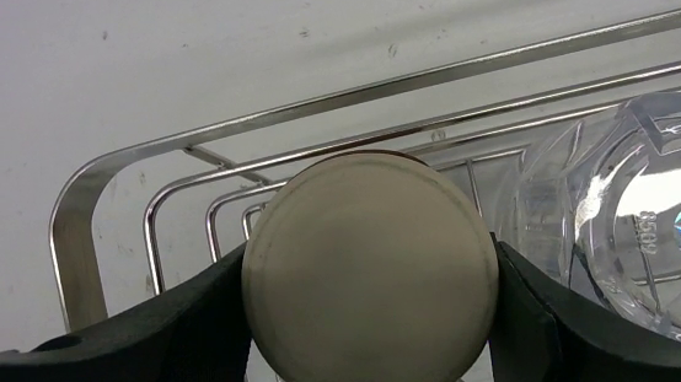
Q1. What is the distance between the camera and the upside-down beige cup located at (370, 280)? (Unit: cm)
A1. Around 11.1 cm

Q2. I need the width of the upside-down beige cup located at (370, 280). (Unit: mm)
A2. Around 62 mm

